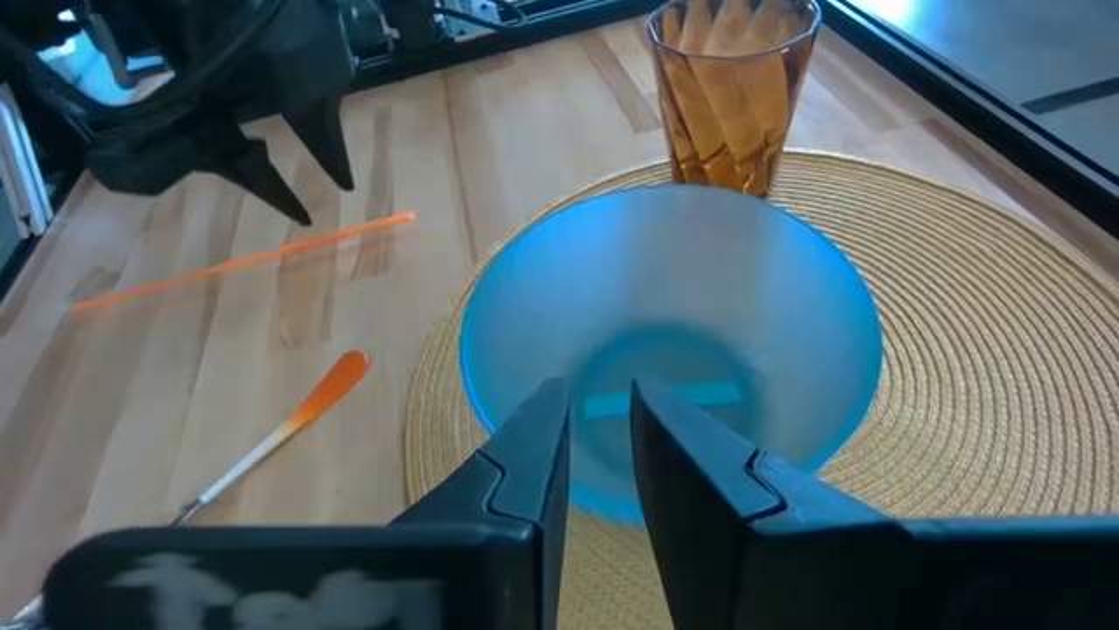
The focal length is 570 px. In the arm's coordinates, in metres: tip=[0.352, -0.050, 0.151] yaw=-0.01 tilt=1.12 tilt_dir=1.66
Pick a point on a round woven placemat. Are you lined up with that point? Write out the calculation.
Round woven placemat: pixel (985, 438)
Going straight down, the gripper lands at: (668, 628)
Offset right in the picture: about 0.149 m
Offset up in the picture: about 0.070 m
Picture right, in the arm's axes = (cos(yaw), sin(yaw)) = (cos(-0.01), sin(-0.01)) = (1.000, -0.010)
Picture up, in the arm's axes = (-sin(yaw), cos(yaw)) = (0.010, 1.000)
Move = offset right * picture right + offset up * picture up = 0.149 * (1.000, -0.010) + 0.070 * (0.010, 1.000) = (0.150, 0.069) m
Target = tip + move = (0.352, -0.050) + (0.150, 0.069) = (0.502, 0.019) m
Distance to move = sqrt(0.150^2 + 0.069^2) = 0.165 m
Lined up (within 0.02 m)? 0.165 >= 0.02, so no
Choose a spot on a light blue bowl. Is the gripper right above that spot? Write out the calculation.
Light blue bowl: pixel (674, 286)
Going straight down, the gripper lands at: (668, 628)
Offset right in the picture: about 0.025 m
Offset up in the picture: about 0.164 m
Picture right, in the arm's axes = (cos(yaw), sin(yaw)) = (cos(-0.01), sin(-0.01)) = (1.000, -0.010)
Picture up, in the arm's axes = (-sin(yaw), cos(yaw)) = (0.010, 1.000)
Move = offset right * picture right + offset up * picture up = 0.025 * (1.000, -0.010) + 0.164 * (0.010, 1.000) = (0.027, 0.164) m
Target = tip + move = (0.352, -0.050) + (0.027, 0.164) = (0.379, 0.114) m
Distance to move = sqrt(0.027^2 + 0.164^2) = 0.166 m
Lined up (within 0.02 m)? 0.166 >= 0.02, so no
